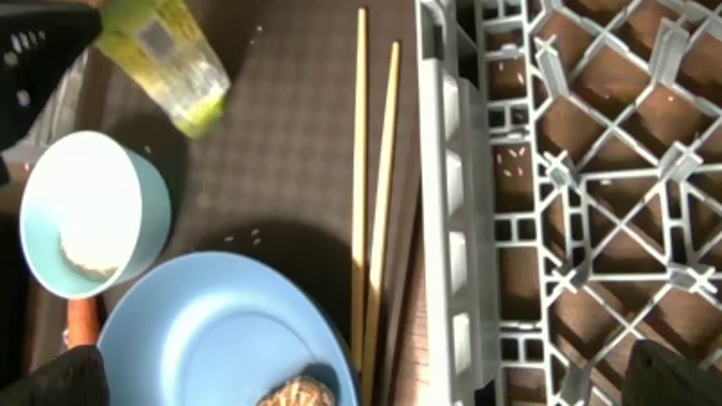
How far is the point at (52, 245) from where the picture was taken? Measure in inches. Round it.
18 in
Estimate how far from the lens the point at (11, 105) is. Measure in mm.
259 mm
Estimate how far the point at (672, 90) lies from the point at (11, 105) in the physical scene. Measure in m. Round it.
0.33 m
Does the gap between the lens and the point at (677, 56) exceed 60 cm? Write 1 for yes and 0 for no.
0
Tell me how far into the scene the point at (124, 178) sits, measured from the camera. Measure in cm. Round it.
44 cm
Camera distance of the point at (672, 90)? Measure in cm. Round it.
31 cm
